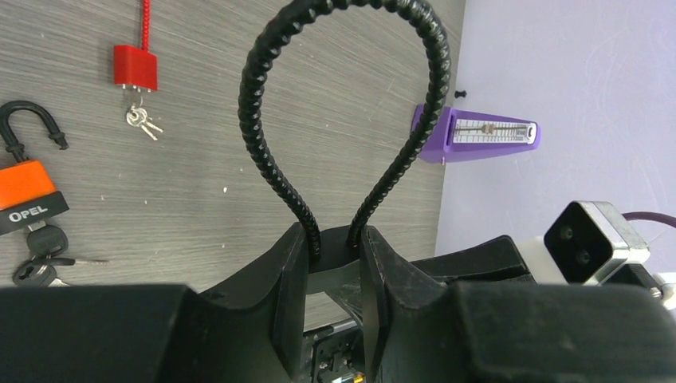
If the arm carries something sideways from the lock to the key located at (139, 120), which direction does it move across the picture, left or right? Right
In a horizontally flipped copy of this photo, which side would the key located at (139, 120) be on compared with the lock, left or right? Left
